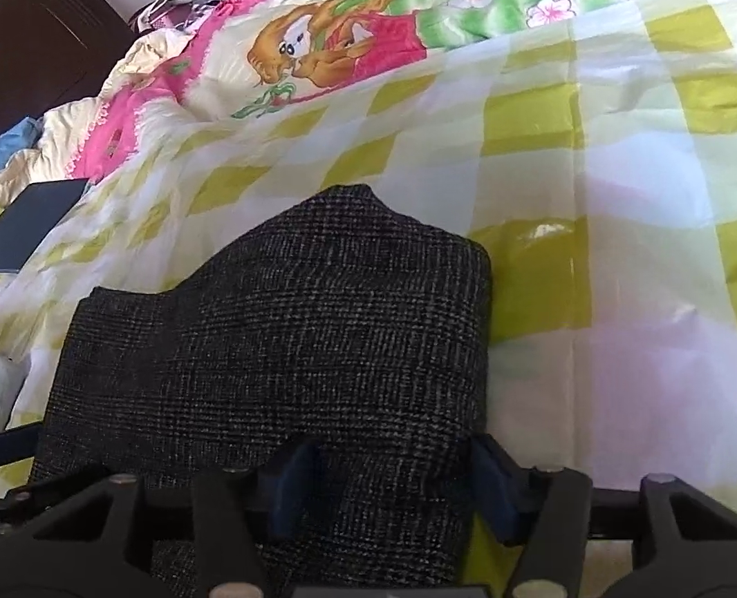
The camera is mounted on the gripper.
Question: Range to the point at (680,547)?
A. 1.6cm
B. 3.1cm
C. 0.8cm
D. 5.9cm
Answer: D

Question: Tell me the distance from the viewpoint to the point at (389,329).
A. 17.2cm
B. 32.0cm
Answer: A

Question: Note to self: check how much farther the point at (215,164) is from the camera than the point at (396,357).
A. 24.2cm
B. 133.3cm
C. 75.5cm
D. 42.8cm
Answer: A

Question: Of the two, the point at (688,262) and the point at (225,346), which is closest to the camera?
A. the point at (688,262)
B. the point at (225,346)
Answer: A

Question: What's the distance between the point at (688,262) and the point at (396,357)?
A. 5.5cm
B. 11.3cm
C. 2.6cm
D. 23.4cm
Answer: B

Question: What is the distance between the point at (345,19) and the point at (225,346), measured point to point?
A. 99.4cm
B. 50.9cm
C. 26.0cm
Answer: B

Question: Distance of the point at (345,19) from the lens?
A. 25.6cm
B. 55.9cm
Answer: B

